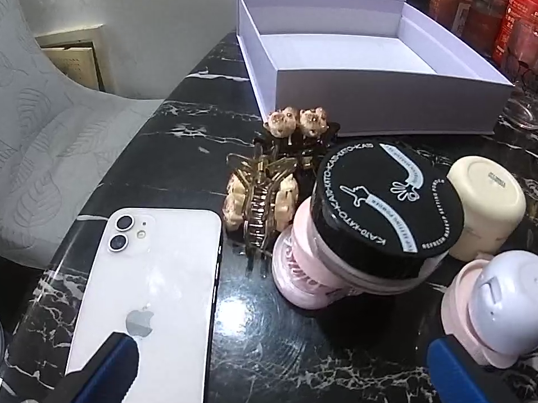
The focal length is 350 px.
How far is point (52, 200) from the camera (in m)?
0.55
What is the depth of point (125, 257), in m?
0.18
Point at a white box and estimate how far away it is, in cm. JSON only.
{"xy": [328, 30], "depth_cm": 39.3}
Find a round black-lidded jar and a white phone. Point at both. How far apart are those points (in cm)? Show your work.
Round black-lidded jar: at (387, 212), depth: about 13.1 cm
White phone: at (153, 278), depth: about 17.1 cm
Gap in the image plane: about 11.3 cm
Depth gap = 17.1 - 13.1 = 4.0 cm
Straight-line distance = sqrt(gap in the image plane^2 + depth gap^2) = sqrt(11.3^2 + 4.0^2) = 12.0 cm
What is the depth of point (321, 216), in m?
0.13
